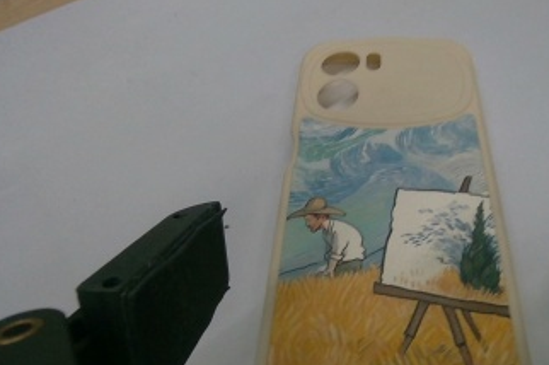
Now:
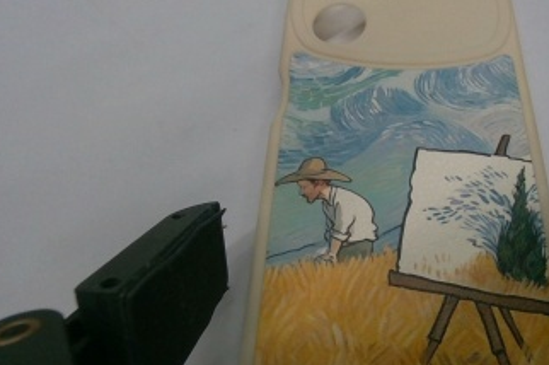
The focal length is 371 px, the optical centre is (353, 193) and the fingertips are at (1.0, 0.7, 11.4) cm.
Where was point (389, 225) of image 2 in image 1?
[374, 247]
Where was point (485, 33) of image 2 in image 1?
[452, 98]
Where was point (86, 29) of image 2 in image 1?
[141, 103]
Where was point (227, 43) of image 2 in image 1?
[250, 112]
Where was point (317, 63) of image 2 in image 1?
[320, 126]
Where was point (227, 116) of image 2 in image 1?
[250, 168]
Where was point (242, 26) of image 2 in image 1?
[263, 98]
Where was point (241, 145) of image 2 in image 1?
[260, 190]
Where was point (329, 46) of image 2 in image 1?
[330, 112]
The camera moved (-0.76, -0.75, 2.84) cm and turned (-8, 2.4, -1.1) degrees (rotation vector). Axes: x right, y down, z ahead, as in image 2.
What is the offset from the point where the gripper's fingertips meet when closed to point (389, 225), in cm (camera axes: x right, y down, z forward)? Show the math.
In image 1: (374, 247)
Lens distortion: small
With the camera's turn undone = (374, 247) rotated by (8, -2.4, 1.1) degrees = (358, 195)
Shift in x = 358 - 389 = -31 px
Pixels from centre = 358 - 353 = 5 px
Depth = (focal length * move right - pixels from centre * move ahead) / shift = (371 * (-0.76) - 5 * 2.84) / (-31) = (-281.96 - 14.2) / (-31) = -296.16 / (-31) = 9.6 cm
Right of the camera = (x - centre x) * depth / focal length = (389 - 353) * 9.6 / 371 = 0.9 cm
Down from the camera = (y - centre y) * depth / focal length = (225 - 193) * 9.6 / 371 = 0.8 cm
Offset = (right, down, depth) - fingertips = (0.9, 0.8, 9.6) - (1.0, 0.7, 11.4) = (-0.1, 0.1, -1.8) cm
Between the fingers? yes
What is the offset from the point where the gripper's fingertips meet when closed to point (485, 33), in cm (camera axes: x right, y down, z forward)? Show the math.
In image 1: (452, 98)
Lens distortion: small
With the camera's turn undone = (452, 98) rotated by (8, -2.4, 1.1) degrees = (442, 44)
Shift in x = 442 - 485 = -43 px
Pixels from centre = 442 - 353 = 89 px
Depth = (focal length * move right - pixels from centre * move ahead) / shift = (371 * (-0.76) - 89 * 2.84) / (-43) = (-281.96 - 252.76) / (-43) = -534.72 / (-43) = 12.4 cm
Right of the camera = (x - centre x) * depth / focal length = (485 - 353) * 12.4 / 371 = 4.4 cm
Down from the camera = (y - centre y) * depth / focal length = (33 - 193) * 12.4 / 371 = -5.3 cm
Offset = (right, down, depth) - fingertips = (4.4, -5.3, 12.4) - (1.0, 0.7, 11.4) = (3.4, -6.0, 1.0) cm
Between the fingers? no
